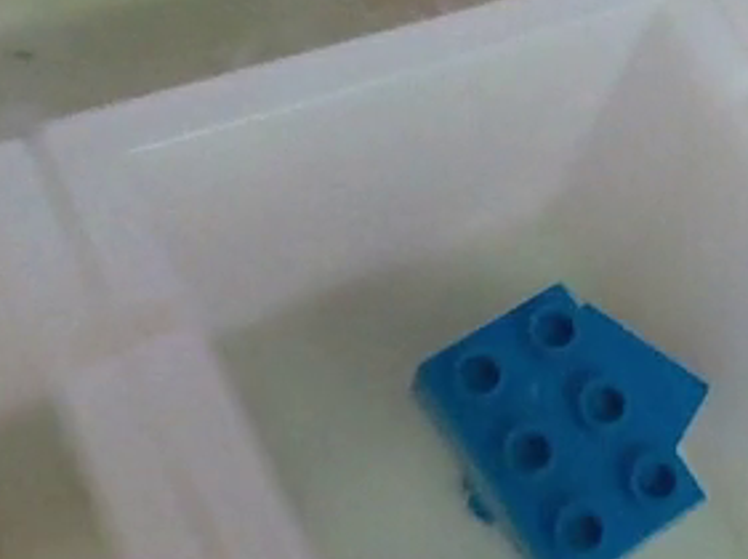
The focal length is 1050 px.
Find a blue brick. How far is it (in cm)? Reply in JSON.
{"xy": [560, 413], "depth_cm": 18.5}
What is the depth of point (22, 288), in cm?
14.6
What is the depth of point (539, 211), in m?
0.251
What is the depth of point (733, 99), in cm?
18.9
